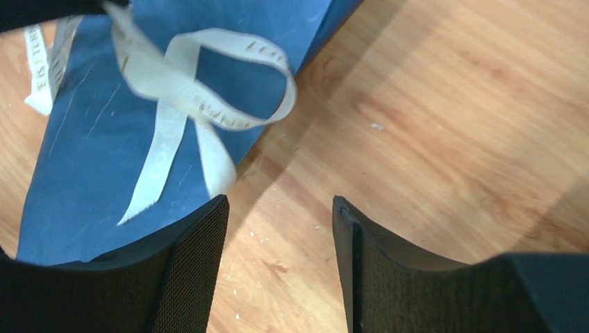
- gripper tip distance to the navy paper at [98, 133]: 19.4 cm
- measured fingertip distance to the cream ribbon at [158, 74]: 11.1 cm
